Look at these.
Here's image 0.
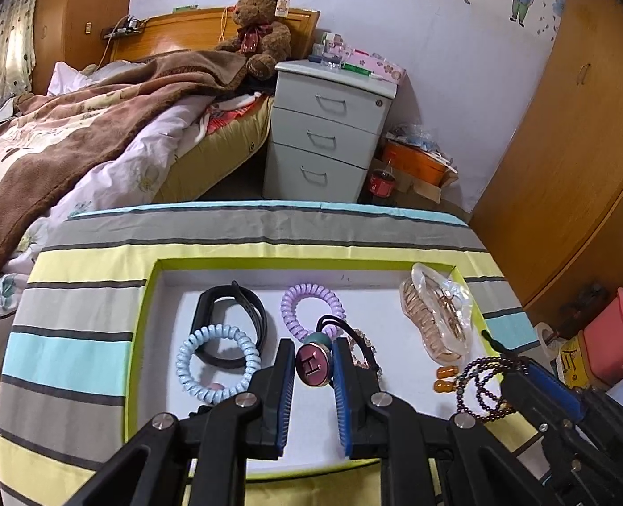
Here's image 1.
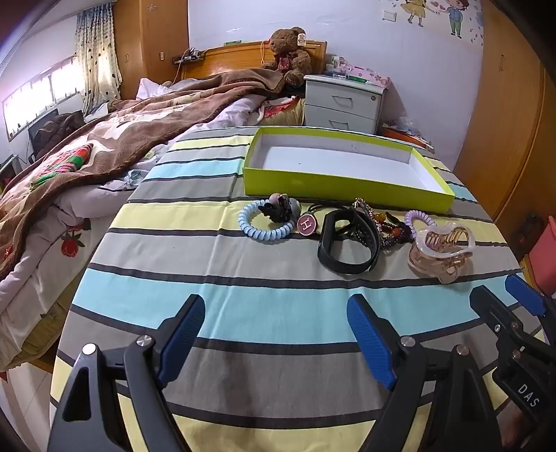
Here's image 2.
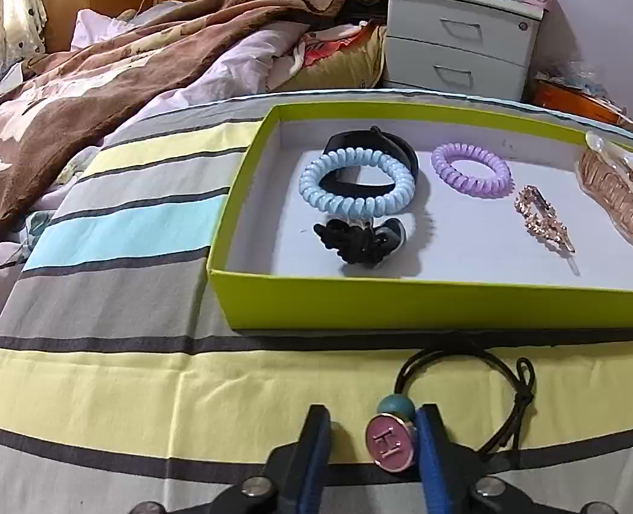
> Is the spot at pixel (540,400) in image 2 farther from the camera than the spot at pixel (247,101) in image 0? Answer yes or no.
no
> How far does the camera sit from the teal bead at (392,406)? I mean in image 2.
~0.113 m
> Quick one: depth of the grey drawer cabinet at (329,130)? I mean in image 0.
~0.881 m
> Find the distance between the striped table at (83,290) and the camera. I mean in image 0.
~0.186 m
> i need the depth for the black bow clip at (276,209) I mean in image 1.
~0.199 m
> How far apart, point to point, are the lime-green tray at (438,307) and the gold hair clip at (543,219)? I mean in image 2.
~0.108 m
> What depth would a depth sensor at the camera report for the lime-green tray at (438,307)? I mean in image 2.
~0.127 m
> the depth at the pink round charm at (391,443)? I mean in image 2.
~0.103 m
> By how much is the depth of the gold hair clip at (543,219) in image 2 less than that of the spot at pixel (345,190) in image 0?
0.847 m
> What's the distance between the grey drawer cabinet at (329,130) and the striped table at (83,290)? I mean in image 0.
~0.873 m
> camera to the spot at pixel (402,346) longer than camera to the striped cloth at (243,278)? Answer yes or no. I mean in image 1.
no
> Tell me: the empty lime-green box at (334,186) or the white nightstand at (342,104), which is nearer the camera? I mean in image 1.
the empty lime-green box
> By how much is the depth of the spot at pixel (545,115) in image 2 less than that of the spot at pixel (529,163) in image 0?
0.518 m
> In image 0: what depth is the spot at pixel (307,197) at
~1.092 m
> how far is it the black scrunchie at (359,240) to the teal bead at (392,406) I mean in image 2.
~0.069 m
